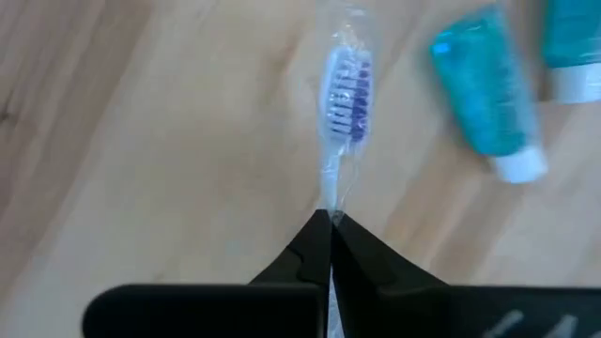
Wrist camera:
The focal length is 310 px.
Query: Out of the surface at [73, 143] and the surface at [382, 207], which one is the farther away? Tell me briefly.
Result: Looks like the surface at [382, 207].
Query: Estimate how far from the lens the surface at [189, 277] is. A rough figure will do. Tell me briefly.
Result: About 5 inches from the camera.
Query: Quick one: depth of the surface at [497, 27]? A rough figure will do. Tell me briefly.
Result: I'd say 5 inches.
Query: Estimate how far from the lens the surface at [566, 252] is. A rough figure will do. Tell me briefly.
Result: Looks like 9 inches.
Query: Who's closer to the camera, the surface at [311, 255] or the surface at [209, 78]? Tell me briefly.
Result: The nearer one is the surface at [311, 255].
